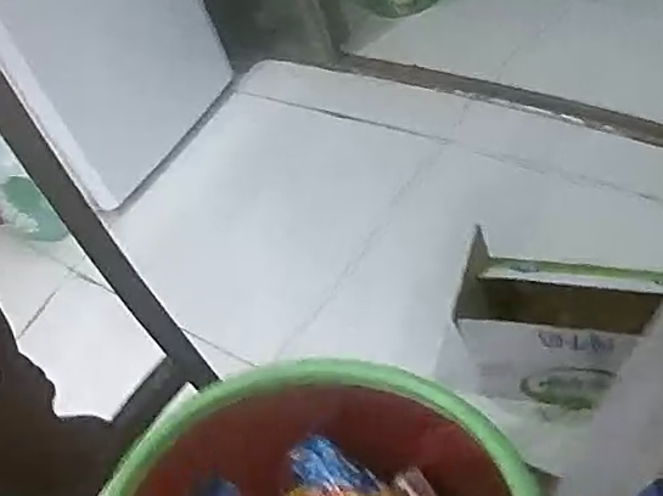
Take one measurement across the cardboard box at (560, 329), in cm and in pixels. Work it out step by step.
True span ~ 20.3 cm
Edge pixels: (544, 404), (575, 264)
Span in the image = sqrt((575 - 544)**2 + (404 - 264)**2) = 143 px
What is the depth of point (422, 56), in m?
1.65
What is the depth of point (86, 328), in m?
1.37
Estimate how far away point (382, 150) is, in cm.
149.3
